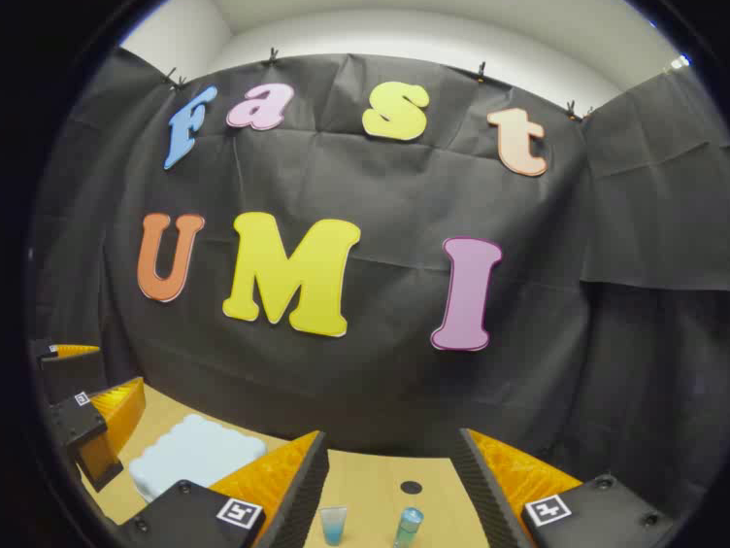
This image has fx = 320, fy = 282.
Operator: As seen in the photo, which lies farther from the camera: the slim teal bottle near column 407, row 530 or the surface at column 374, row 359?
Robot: surface at column 374, row 359
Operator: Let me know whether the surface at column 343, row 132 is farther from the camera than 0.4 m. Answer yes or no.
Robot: yes
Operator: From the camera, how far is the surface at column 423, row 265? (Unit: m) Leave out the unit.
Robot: 0.826
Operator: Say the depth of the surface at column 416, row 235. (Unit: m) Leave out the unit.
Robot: 0.835
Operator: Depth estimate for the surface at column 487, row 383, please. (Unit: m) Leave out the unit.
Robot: 0.817
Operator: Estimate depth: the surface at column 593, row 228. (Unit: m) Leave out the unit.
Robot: 0.882
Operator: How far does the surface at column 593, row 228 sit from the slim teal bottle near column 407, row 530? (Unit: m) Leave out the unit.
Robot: 1.121
